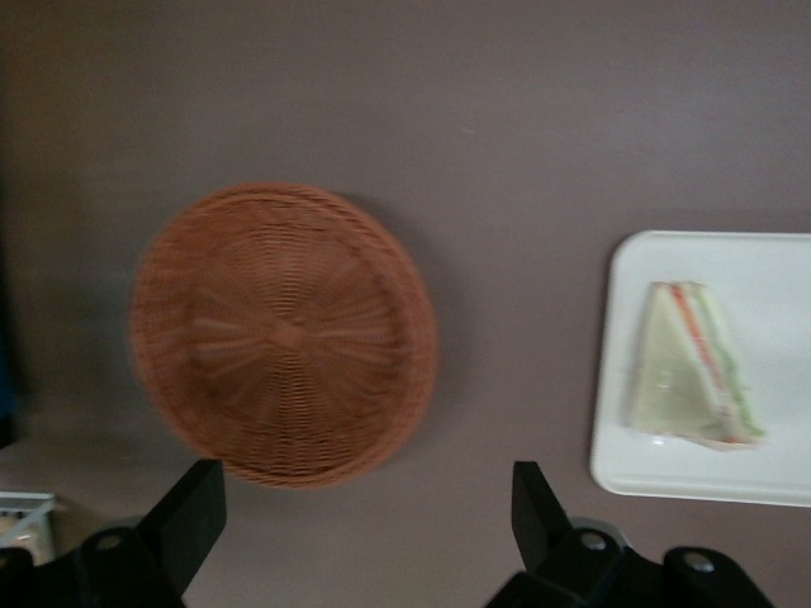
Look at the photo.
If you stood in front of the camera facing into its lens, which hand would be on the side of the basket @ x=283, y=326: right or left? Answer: right
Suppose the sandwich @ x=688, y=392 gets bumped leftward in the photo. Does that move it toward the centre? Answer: yes
